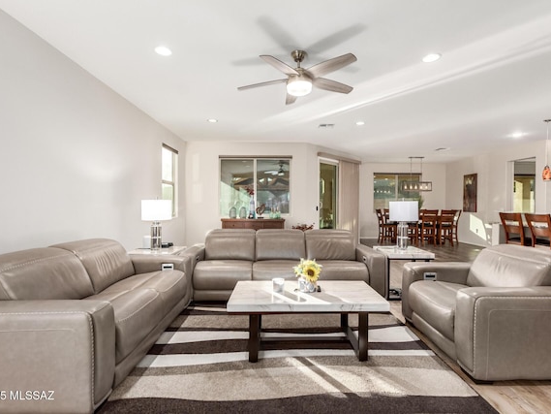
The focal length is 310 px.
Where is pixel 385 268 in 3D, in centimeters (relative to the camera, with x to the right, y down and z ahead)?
(126, 69, 354)

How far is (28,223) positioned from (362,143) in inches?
245

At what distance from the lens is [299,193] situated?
6757 mm

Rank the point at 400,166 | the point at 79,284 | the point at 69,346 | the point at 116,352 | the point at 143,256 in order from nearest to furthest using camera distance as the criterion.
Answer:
the point at 69,346 < the point at 116,352 < the point at 79,284 < the point at 143,256 < the point at 400,166

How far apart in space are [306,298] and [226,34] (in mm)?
2159

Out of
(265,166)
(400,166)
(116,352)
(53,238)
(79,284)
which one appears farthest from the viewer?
(400,166)

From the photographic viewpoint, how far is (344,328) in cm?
268

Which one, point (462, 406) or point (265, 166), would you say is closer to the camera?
point (462, 406)

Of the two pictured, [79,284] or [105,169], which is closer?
[79,284]

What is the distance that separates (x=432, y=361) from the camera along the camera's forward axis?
221 centimetres

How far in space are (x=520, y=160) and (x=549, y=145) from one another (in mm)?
688

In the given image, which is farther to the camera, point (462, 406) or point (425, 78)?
point (425, 78)

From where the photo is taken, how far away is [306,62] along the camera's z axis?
302 cm

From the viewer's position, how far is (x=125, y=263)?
121 inches

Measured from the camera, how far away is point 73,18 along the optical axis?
2.33 meters

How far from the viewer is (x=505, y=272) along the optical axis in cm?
243

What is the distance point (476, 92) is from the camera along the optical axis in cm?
370

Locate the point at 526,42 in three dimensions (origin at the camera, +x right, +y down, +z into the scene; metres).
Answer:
(2.10, -1.38, 2.59)

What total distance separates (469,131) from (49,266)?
21.2 ft

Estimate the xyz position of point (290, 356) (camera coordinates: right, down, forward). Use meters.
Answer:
(0.11, 1.09, 2.29)

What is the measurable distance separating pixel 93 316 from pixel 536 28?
363 cm

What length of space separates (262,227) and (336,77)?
3.57 m

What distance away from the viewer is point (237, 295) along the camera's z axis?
238 centimetres
